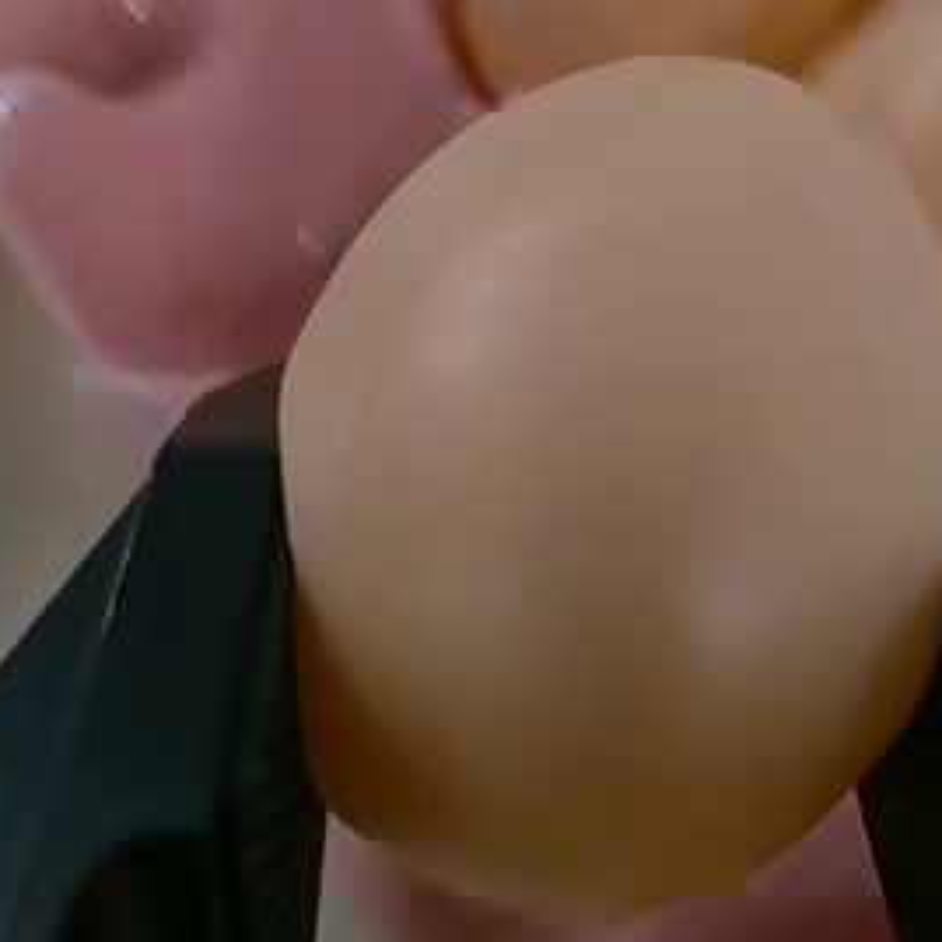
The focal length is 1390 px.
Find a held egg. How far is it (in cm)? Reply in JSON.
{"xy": [628, 471], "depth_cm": 6.3}
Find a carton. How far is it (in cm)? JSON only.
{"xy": [190, 110], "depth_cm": 13.0}
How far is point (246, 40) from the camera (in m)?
0.132
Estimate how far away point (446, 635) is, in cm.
6.5
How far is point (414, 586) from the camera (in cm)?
6.5
